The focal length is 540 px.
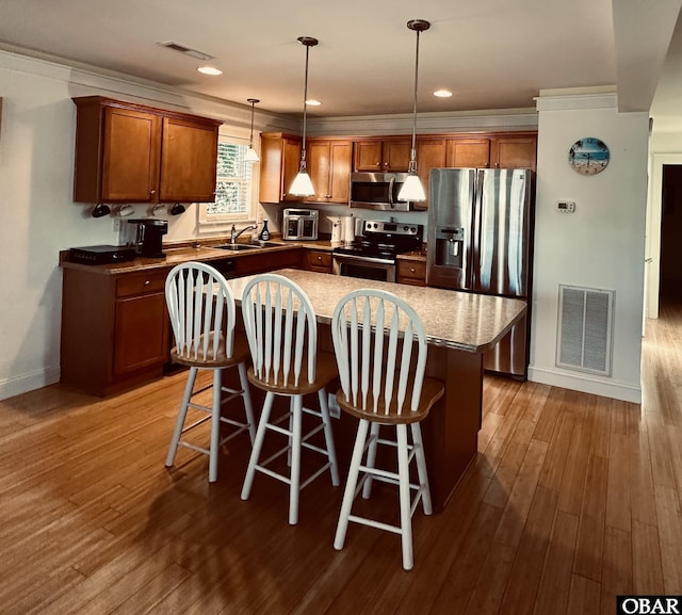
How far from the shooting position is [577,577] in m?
2.09

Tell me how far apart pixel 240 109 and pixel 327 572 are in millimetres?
4655

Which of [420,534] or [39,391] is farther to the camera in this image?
[39,391]

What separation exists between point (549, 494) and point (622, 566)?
569 millimetres

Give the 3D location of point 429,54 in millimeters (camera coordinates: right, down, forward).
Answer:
(545, -1546, 3316)

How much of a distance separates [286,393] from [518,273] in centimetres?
266

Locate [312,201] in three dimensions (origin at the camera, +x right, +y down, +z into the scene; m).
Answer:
(-0.32, -1.18, 6.07)

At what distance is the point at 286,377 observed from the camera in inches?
92.4

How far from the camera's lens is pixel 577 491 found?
274 centimetres

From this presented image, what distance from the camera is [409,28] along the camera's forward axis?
2.83 meters

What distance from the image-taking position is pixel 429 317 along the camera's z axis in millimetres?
2514

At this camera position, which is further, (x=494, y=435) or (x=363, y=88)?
(x=363, y=88)

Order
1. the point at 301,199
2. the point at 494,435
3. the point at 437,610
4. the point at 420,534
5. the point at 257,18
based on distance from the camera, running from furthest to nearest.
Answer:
the point at 301,199 → the point at 494,435 → the point at 257,18 → the point at 420,534 → the point at 437,610

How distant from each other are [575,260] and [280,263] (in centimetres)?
279

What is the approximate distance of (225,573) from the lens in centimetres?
205

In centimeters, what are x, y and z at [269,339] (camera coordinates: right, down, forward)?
(-31, 14, 235)

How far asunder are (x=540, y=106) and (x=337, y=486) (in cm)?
328

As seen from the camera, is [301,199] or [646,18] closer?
[646,18]

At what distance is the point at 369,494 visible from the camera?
2629 millimetres

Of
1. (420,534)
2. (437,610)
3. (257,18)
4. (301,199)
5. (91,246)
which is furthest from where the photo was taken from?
(301,199)

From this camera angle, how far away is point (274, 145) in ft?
19.0

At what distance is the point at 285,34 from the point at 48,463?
2.66 meters

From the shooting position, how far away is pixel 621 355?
13.4 feet
